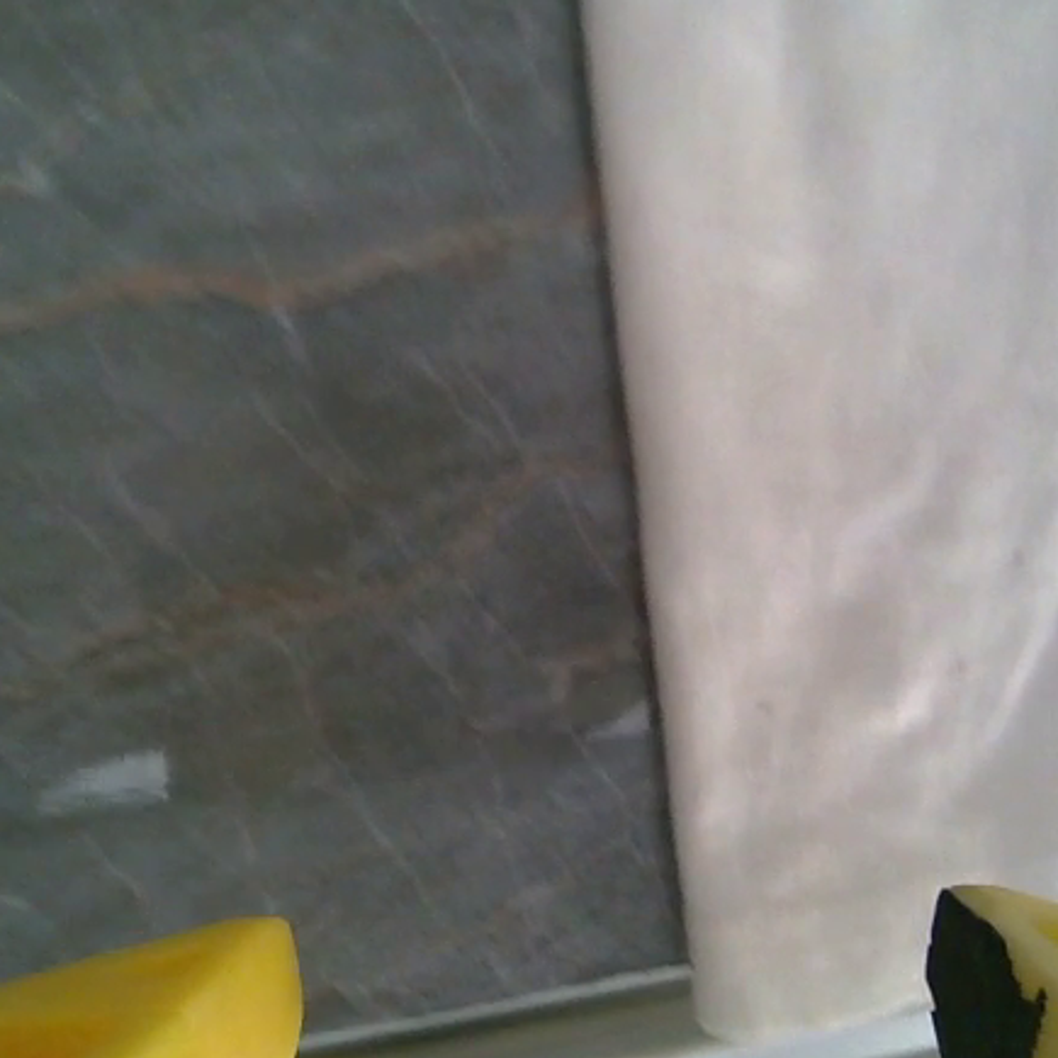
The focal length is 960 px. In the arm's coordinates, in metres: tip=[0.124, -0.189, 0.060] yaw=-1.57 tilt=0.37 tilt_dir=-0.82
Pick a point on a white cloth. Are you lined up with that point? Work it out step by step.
White cloth: pixel (959, 261)
Going straight down, the gripper lands at: (518, 754)
Error right in the image: about 0.067 m
Error up in the image: about 0.071 m
Image right, in the arm's axes = (cos(yaw), sin(yaw)) = (cos(-1.57), sin(-1.57)) = (0.001, -1.000)
Image up, in the arm's axes = (-sin(yaw), cos(yaw)) = (1.000, 0.001)
Move = error right * image right + error up * image up = 0.067 * (0.001, -1.000) + 0.071 * (1.000, 0.001) = (0.071, -0.067) m
Target = tip + move = (0.124, -0.189) + (0.071, -0.067) = (0.195, -0.256) m
Distance to move = sqrt(0.071^2 + (-0.067)^2) = 0.098 m
Lined up (within 0.02 m)? 0.098 >= 0.02, so no
